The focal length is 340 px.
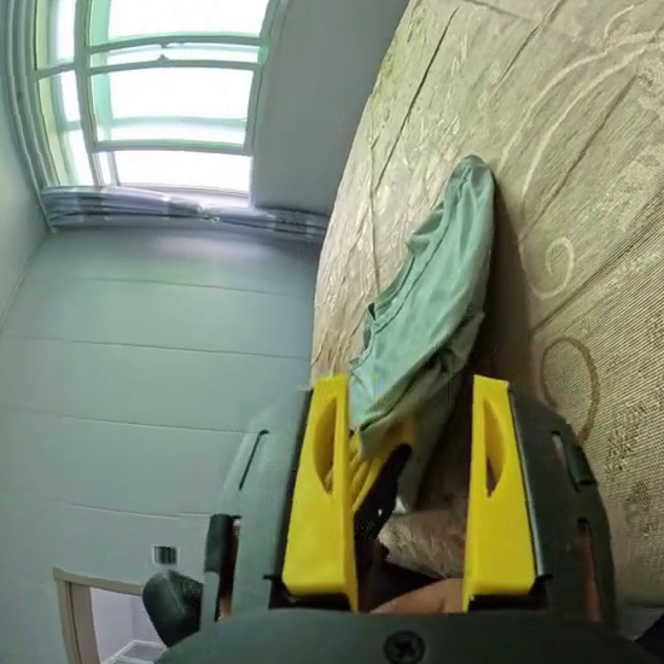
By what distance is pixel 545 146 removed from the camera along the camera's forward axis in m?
0.26

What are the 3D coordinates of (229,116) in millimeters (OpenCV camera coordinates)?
(-854, -1658, 2362)

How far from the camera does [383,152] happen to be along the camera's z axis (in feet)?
3.12

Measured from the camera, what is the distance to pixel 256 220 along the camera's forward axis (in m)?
2.97

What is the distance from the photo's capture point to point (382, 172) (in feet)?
2.92

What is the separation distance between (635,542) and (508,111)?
1.480ft

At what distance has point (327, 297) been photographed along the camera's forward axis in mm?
1659

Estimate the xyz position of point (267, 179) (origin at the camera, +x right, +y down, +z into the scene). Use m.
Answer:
(-0.568, -1.253, 2.703)

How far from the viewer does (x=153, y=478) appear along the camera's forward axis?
6.677 ft

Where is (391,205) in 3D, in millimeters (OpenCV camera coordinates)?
(129, -302, 775)

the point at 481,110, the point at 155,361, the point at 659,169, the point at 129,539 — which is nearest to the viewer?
the point at 659,169

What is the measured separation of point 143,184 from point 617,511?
12.175ft

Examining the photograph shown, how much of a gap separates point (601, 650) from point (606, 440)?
17.3cm

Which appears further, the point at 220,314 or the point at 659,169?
the point at 220,314

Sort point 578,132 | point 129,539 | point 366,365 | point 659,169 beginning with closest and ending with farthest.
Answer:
point 659,169, point 578,132, point 366,365, point 129,539

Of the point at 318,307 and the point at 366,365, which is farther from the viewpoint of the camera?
the point at 318,307

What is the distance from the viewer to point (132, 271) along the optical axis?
280.6cm

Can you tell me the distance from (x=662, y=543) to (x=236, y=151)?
10.144ft

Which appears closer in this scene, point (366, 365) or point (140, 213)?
point (366, 365)

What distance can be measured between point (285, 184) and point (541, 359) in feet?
9.33

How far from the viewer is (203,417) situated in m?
2.31

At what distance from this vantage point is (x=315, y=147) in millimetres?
2376

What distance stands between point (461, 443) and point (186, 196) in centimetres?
332.0
